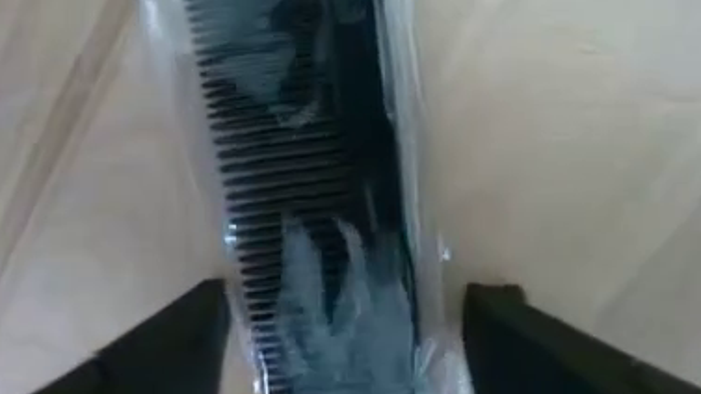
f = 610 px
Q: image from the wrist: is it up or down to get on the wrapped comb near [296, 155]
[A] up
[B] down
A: [A] up
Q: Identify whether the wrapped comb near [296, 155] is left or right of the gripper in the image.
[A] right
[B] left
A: [B] left
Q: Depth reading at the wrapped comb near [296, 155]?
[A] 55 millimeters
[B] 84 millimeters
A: [B] 84 millimeters
